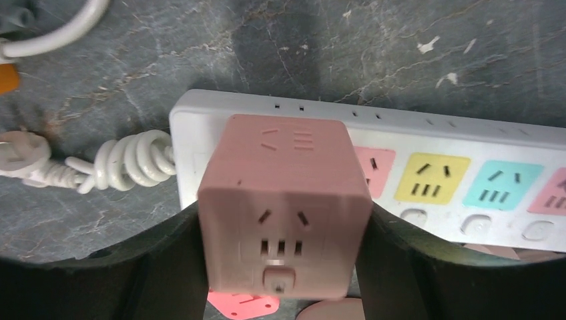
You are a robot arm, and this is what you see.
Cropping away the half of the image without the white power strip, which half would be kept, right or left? right
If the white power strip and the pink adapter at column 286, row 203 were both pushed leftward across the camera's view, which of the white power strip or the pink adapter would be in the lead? the pink adapter
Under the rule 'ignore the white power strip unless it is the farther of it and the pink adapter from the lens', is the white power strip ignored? no
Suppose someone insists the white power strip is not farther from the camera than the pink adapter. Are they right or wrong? wrong
